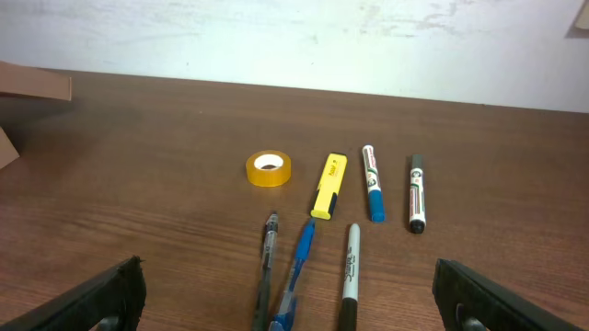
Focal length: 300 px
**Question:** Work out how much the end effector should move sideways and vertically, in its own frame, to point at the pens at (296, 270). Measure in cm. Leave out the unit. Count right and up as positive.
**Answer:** +0.4, -12.8

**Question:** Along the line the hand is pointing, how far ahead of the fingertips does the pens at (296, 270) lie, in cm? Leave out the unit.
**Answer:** 13.3

